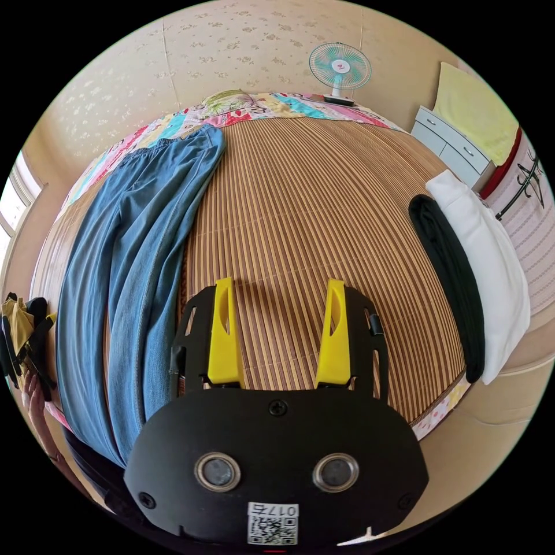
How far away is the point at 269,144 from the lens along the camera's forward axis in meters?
0.28

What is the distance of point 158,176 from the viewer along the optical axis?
25.2 cm

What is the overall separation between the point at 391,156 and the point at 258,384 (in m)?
0.53

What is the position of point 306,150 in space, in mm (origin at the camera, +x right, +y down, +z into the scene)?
(58, -275, 264)

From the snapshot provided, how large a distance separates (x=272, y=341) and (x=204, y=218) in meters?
0.18

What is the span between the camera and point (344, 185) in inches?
8.57

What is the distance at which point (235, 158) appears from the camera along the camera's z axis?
0.26 m

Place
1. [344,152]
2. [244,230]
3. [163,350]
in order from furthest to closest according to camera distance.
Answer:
[344,152] → [244,230] → [163,350]

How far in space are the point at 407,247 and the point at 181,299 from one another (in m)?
0.29

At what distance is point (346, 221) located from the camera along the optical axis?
0.630 feet

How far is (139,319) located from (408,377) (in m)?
0.30

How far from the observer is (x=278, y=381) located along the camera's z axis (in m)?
0.14

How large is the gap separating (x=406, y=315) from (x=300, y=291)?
12.7 cm

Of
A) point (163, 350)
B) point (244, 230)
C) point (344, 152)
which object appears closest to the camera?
point (163, 350)

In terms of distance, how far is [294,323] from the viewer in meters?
0.15

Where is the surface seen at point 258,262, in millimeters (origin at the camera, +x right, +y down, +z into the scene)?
(-22, -23, 177)

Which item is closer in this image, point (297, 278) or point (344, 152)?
point (297, 278)

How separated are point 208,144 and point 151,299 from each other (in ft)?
1.26

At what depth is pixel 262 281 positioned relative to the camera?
16.9 cm

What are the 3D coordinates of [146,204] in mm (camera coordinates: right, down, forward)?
(-237, -143, 214)

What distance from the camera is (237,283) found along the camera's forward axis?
0.17 meters

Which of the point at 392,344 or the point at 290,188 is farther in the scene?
the point at 290,188

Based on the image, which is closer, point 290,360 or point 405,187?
point 290,360
